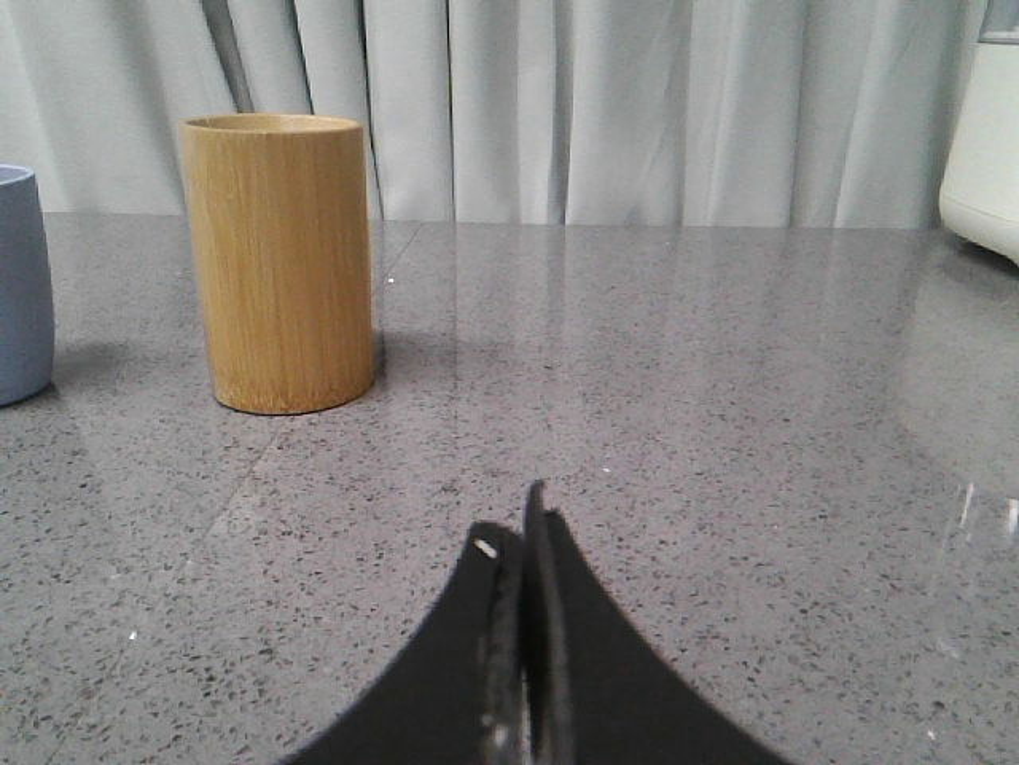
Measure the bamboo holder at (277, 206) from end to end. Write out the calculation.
Physical size ~ 14.8 cm
Edge pixels: (270, 115), (290, 412)
Apparent size = sqrt((290 - 270)**2 + (412 - 115)**2) = 298 px
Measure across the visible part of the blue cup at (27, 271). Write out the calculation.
Physical size ~ 10.7 cm
Edge pixels: (27, 169), (27, 396)
Apparent size = 396 - 169 = 227 px
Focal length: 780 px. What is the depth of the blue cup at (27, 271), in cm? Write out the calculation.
Distance from the camera = focal length * physical size / apparent size = 780 * 10.7 / 227 = 36.8 cm
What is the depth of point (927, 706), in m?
0.214
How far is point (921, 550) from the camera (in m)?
0.280
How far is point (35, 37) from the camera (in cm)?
71.8
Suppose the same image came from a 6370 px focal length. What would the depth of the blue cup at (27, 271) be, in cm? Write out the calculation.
Distance from the camera = focal length * physical size / apparent size = 6370 * 10.7 / 227 = 300.3 cm
